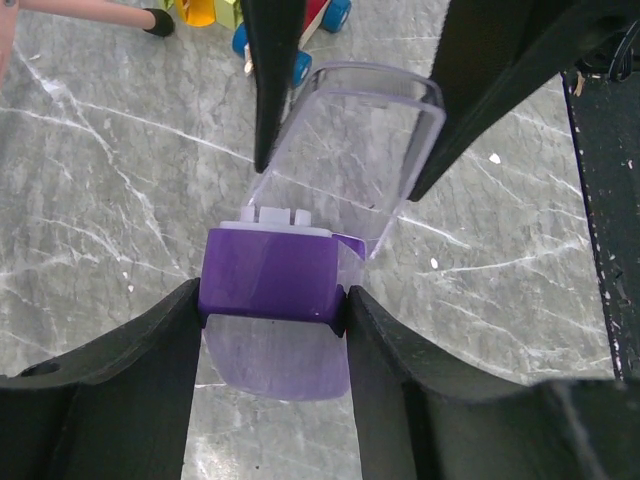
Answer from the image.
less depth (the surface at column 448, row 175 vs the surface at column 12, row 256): surface at column 12, row 256
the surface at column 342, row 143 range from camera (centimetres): 13.0
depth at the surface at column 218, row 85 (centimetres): 34.9
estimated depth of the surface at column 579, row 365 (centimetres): 33.6
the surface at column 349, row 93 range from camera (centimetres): 11.9
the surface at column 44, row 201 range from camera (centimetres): 30.9
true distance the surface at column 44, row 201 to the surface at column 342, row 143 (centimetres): 27.8
